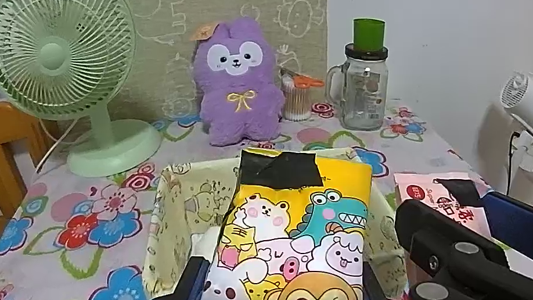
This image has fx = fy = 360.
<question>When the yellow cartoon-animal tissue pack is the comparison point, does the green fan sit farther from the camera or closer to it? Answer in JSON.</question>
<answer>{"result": "farther"}</answer>
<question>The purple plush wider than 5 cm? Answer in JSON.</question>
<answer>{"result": true}</answer>
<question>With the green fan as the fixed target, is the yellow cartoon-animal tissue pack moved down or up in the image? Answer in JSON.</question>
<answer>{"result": "up"}</answer>
